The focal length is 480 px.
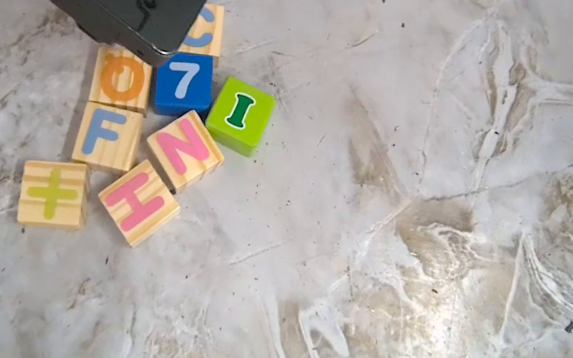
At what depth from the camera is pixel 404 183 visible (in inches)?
11.00

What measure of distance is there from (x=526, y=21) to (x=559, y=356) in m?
0.187

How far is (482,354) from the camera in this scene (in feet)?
0.874

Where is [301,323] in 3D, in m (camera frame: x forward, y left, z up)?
(0.251, -0.006, -0.068)

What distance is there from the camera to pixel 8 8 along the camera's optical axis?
0.255 m

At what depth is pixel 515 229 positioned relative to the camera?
287mm

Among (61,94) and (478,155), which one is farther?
(478,155)

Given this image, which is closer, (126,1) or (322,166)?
(126,1)

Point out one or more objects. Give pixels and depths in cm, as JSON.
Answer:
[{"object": "tabletop", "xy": [303, 303], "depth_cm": 25.3}]

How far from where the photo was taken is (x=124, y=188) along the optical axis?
0.232m

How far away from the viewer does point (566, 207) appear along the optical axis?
0.296 m

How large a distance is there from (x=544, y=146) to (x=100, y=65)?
258mm

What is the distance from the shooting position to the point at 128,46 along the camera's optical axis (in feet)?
0.551

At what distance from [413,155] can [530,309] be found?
9.7 cm

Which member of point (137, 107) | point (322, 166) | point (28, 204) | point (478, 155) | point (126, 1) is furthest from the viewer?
point (478, 155)

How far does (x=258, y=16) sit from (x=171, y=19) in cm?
12.4

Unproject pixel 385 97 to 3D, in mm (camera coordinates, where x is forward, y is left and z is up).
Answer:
(289, -56, 45)

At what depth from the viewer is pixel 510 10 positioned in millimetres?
321
